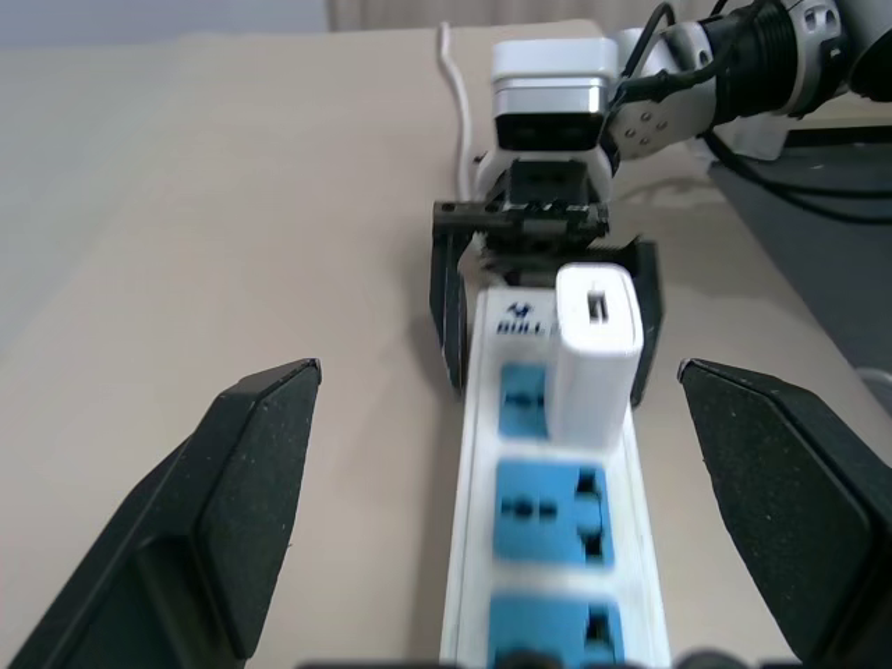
(1) Does the white charger located at [600, 347] fit in 6 centimetres of space side to side? (yes/no)
Solution: yes
(2) What's the end-to-end length of the white charger located at [600, 347]?
Solution: 5.7 centimetres
(3) i need the depth for the white charger located at [600, 347]
Solution: 15.0 centimetres
